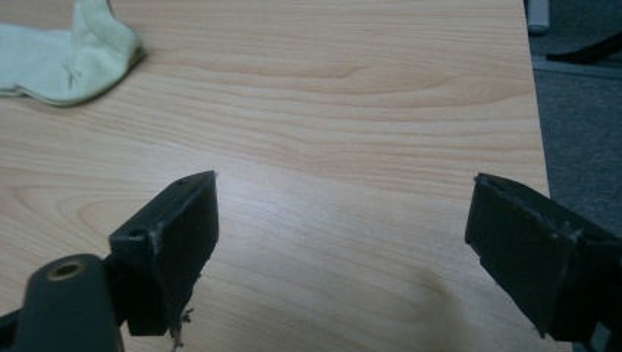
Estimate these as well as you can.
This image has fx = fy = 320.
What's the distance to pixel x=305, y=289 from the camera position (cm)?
11.8
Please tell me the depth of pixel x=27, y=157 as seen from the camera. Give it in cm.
17.8
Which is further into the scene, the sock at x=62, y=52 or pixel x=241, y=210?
sock at x=62, y=52
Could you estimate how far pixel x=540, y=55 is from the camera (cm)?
110.8
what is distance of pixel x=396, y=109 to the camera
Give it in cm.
17.0
